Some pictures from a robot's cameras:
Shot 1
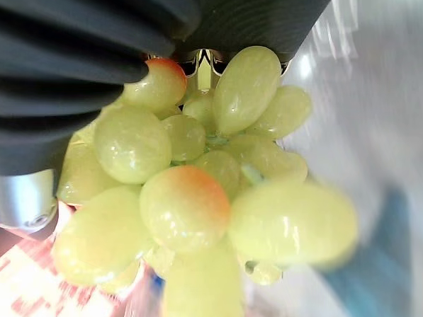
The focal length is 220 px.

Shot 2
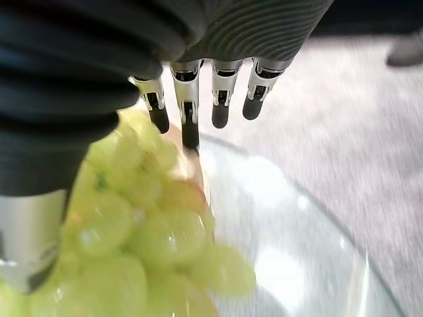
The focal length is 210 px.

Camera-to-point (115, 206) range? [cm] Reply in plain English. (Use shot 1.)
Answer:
Approximately 7.9 centimetres.
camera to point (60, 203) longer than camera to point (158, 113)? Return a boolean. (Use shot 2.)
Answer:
false
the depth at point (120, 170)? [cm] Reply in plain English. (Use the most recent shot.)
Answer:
Maybe 10.3 centimetres.
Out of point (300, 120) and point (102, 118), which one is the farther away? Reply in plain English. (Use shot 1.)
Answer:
Point (300, 120) is the farther one.
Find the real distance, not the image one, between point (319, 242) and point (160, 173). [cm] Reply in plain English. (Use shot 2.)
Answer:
52.1 centimetres
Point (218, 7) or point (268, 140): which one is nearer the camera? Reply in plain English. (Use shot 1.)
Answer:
It looks like point (218, 7) is nearer.
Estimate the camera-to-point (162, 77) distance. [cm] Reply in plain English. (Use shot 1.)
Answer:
The camera is 9.5 centimetres from point (162, 77).
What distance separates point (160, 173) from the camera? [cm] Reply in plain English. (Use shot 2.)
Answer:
The depth is 11.2 centimetres.
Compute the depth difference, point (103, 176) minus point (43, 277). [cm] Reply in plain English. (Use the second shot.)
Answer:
It's 3.4 centimetres deeper.
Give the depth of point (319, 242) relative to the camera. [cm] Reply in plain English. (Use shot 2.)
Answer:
50.1 centimetres or so.
